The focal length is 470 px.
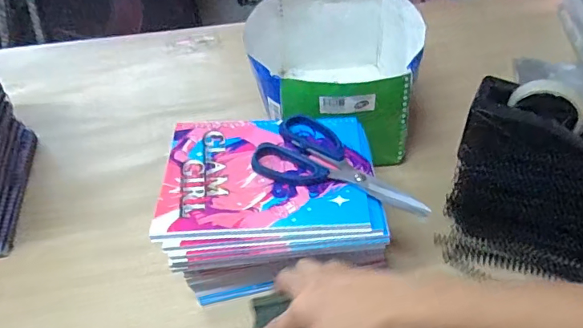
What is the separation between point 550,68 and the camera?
0.791m

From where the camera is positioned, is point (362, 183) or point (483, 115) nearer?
point (362, 183)

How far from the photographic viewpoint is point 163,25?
230.9 centimetres

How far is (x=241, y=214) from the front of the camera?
17.28 inches

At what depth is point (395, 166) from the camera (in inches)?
24.21

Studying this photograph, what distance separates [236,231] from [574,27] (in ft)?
2.420

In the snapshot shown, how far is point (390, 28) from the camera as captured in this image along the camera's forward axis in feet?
2.301

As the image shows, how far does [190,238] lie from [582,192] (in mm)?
421

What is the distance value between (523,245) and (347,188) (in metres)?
0.221

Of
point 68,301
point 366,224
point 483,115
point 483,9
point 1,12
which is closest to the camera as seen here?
point 366,224

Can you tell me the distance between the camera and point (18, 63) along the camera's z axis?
859 millimetres

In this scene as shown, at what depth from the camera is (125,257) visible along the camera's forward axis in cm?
54.9

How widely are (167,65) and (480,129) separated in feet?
1.692

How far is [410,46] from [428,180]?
0.624 ft

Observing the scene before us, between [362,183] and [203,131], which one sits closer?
[362,183]

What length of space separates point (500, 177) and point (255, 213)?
0.989 feet

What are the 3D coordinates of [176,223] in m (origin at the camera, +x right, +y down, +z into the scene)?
(-0.103, 0.054, 0.438)

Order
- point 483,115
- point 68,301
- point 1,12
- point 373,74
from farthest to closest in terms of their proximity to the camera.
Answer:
point 1,12 > point 373,74 > point 483,115 > point 68,301

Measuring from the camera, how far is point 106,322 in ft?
1.599

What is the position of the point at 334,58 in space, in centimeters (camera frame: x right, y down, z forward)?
(6.8, -16.7, 74.2)

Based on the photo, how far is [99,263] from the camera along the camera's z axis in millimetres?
545

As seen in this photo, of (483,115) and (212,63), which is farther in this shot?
(212,63)

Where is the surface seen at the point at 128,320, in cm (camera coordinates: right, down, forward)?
(-16.2, 15.7, 48.7)
